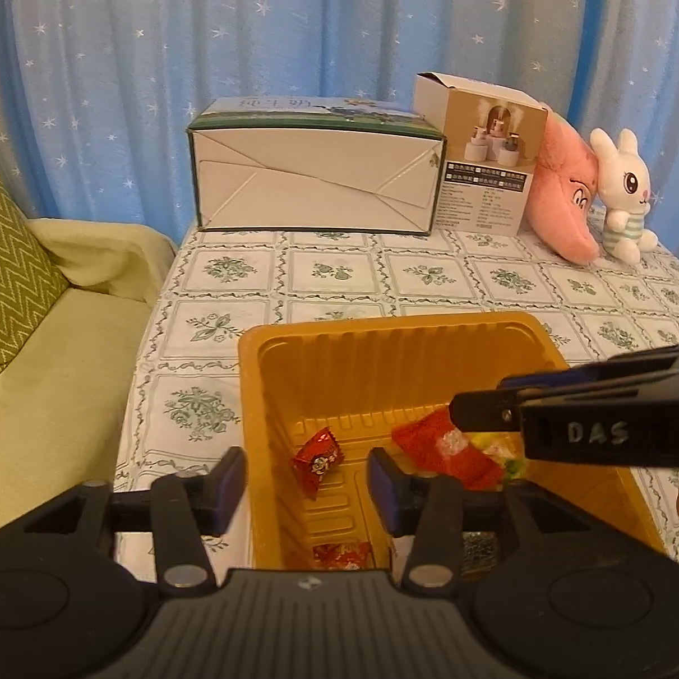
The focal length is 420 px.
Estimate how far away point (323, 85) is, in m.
0.638
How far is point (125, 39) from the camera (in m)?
0.577
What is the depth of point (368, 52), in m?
0.583
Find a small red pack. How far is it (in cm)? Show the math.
Pixel: (320, 451)
Edges: (300, 483), (333, 436)
Size in the image = sqrt((333 - 300)^2 + (483 - 436)^2) = 57 px
Real size: about 3.3 cm
Distance = focal length * real size / size in the image = 420 * 3.3 / 57 = 24.3 cm
